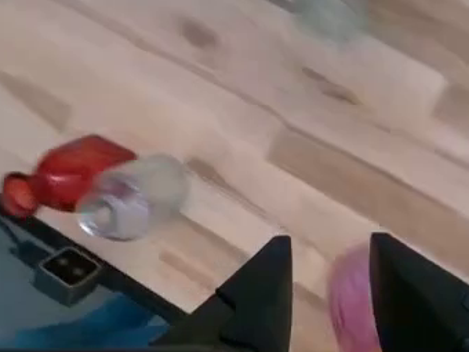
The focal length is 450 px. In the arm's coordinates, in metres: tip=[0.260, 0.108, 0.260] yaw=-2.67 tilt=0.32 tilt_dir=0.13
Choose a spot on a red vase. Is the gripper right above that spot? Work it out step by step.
Red vase: pixel (57, 184)
Spot straight below the gripper: (402, 120)
Gap right in the picture ≈ -0.258 m
Gap up in the picture ≈ -0.051 m
Picture right, in the arm's axes = (cos(yaw), sin(yaw)) = (cos(-2.67), sin(-2.67)) = (-0.891, -0.454)
Picture up, in the arm's axes = (-sin(yaw), cos(yaw)) = (0.454, -0.891)
Move = gap right · picture right + gap up · picture up = -0.258 · (-0.891, -0.454) + (-0.051) · (0.454, -0.891) = (0.207, 0.163) m
New position = tip + move = (0.260, 0.108) + (0.207, 0.163) = (0.467, 0.271) m
Length of the move = √(0.207² + 0.163²) = 0.263 m
Lined up (within 0.02 m)? 0.263 ≥ 0.02, so no
